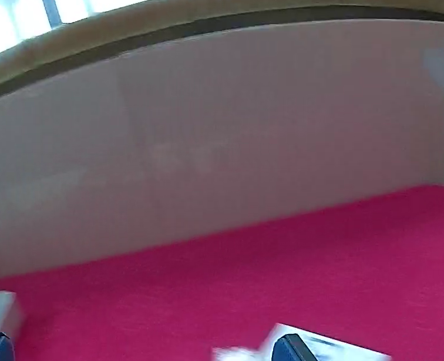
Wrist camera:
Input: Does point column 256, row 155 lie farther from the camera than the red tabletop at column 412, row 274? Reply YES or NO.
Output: YES
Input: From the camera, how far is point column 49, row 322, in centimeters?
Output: The camera is 36.1 centimeters from point column 49, row 322.
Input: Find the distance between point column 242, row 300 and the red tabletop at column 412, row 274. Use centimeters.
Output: My estimate is 19.6 centimeters.
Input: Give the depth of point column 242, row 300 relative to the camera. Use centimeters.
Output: 36.3 centimeters from the camera.
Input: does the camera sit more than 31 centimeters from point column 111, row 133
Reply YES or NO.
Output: YES
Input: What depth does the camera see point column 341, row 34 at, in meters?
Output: Close to 0.413 meters.
